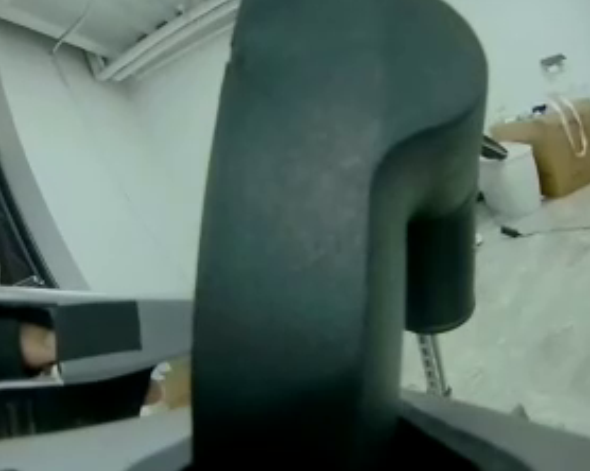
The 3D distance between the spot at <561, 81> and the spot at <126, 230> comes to 14 ft.
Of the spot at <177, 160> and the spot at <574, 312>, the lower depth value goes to the spot at <574, 312>.
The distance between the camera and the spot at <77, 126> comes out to 7 ft.
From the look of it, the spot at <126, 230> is 7 ft from the camera.
